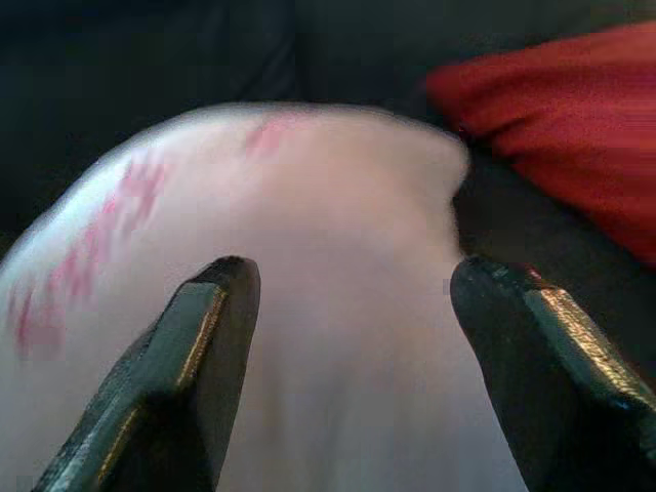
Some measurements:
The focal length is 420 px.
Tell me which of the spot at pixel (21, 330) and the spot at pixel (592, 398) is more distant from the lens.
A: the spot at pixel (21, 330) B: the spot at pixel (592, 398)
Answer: A
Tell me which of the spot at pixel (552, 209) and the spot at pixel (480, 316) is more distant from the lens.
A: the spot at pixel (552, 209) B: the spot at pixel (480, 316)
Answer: A
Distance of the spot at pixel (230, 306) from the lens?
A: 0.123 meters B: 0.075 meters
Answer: B
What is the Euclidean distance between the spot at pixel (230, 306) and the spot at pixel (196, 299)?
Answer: 0.006 meters
